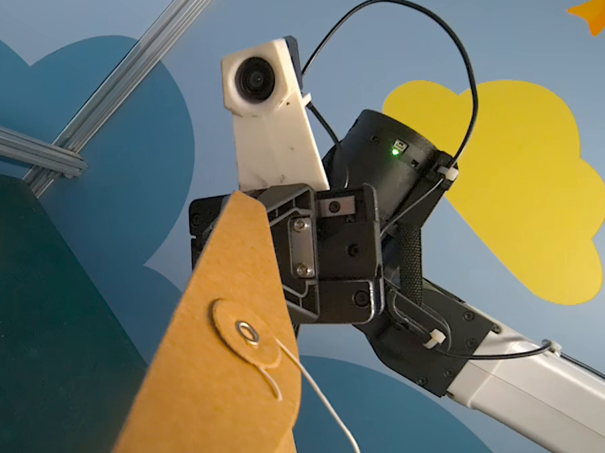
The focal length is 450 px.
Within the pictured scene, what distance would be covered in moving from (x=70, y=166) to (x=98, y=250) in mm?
149

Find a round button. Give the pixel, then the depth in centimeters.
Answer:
(246, 334), 10.5 centimeters

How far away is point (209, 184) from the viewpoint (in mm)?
726

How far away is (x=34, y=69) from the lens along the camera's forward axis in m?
0.570

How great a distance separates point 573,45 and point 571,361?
0.466 meters

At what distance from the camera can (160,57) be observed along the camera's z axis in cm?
73.1

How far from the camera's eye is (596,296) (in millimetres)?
693

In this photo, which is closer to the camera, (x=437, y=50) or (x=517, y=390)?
(x=517, y=390)

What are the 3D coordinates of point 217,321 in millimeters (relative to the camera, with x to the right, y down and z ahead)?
(-20, 21, 102)

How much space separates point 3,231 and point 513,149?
0.702 metres

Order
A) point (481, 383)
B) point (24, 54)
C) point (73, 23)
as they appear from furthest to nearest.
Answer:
point (73, 23)
point (24, 54)
point (481, 383)

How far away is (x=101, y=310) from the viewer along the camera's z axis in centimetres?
64.7

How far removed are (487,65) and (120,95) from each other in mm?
542

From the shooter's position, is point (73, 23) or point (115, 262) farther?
point (115, 262)

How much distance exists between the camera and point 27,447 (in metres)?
0.373

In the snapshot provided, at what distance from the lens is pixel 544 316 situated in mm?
695

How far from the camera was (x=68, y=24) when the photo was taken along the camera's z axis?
0.565 metres

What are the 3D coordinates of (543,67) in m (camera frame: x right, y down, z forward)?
(0.290, -0.192, 0.707)
